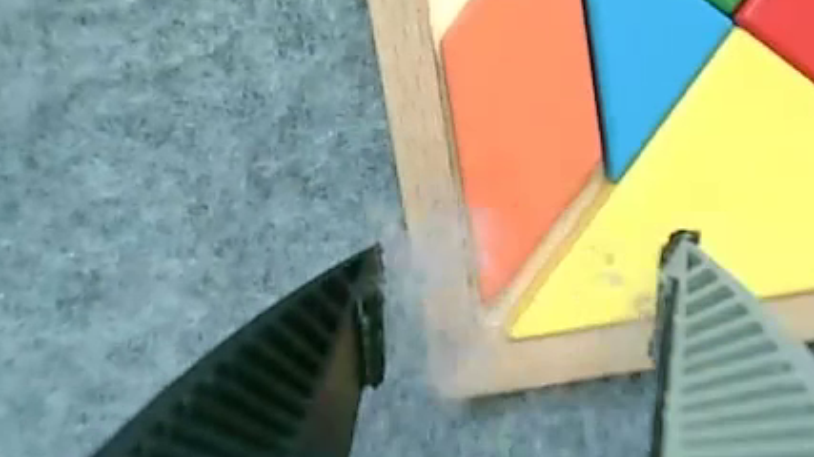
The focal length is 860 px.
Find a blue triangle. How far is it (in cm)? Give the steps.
Position in the image: (652, 31)
Opposite edges: (591, 43), (729, 25)
Span in the image = √((729 − 591)² + (43 − 25)²) = 139 px
Actual span ≈ 2.4 cm
Depth = focal length × actual span / span in the image = 860 × 2.4 / 139 = 14.8 cm
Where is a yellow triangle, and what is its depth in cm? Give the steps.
Position in the image: (801, 198)
Opposite edges: (724, 41), (767, 296)
Span in the image = √((767 − 724)² + (296 − 41)²) = 259 px
Actual span ≈ 4.7 cm
Depth = focal length × actual span / span in the image = 860 × 4.7 / 259 = 15.6 cm
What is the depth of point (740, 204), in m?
0.153
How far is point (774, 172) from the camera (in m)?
0.152
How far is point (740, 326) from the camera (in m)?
0.106
